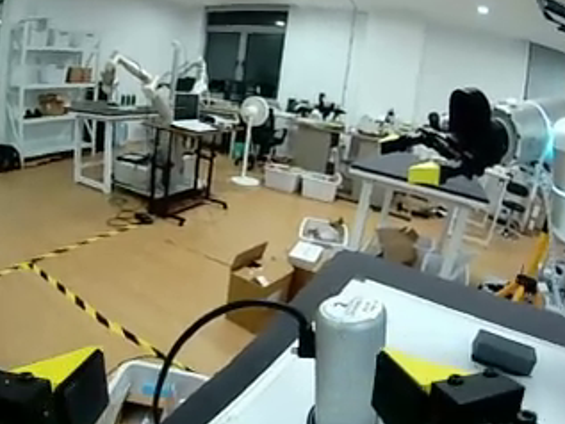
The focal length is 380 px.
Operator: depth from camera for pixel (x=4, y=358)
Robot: 115.2 cm
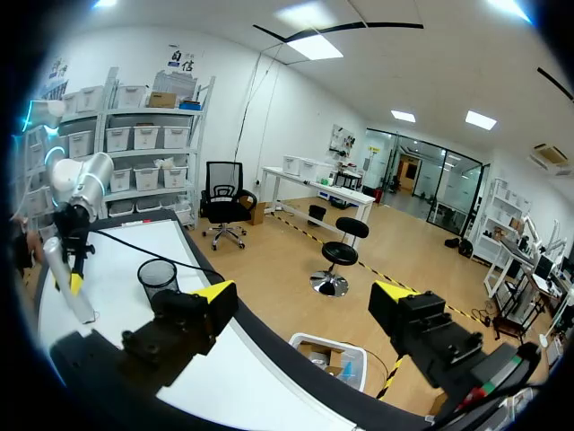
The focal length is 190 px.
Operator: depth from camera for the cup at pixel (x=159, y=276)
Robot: 30.2 cm
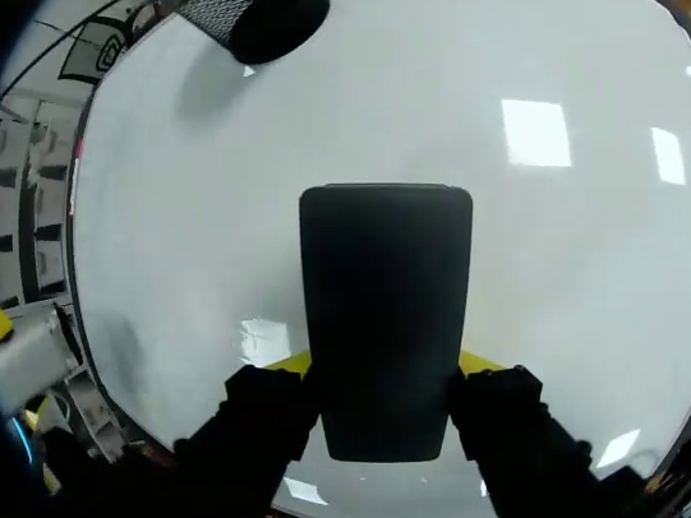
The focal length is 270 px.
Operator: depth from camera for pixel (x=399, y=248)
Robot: 7.4 cm
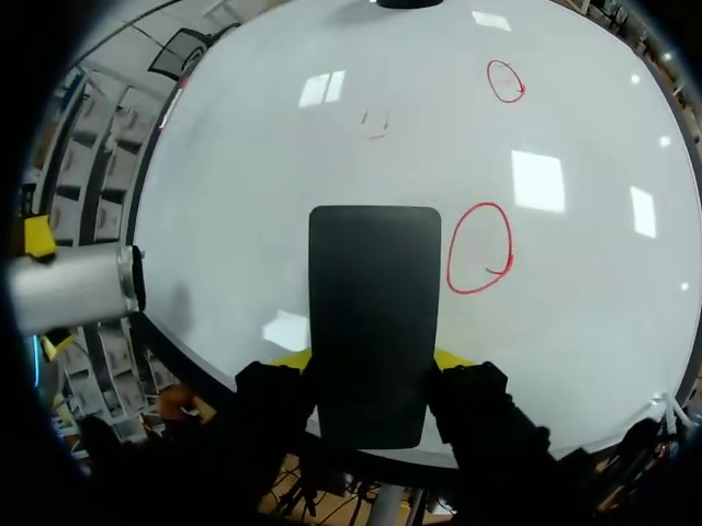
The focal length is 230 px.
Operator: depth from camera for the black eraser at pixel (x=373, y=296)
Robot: 8.2 cm
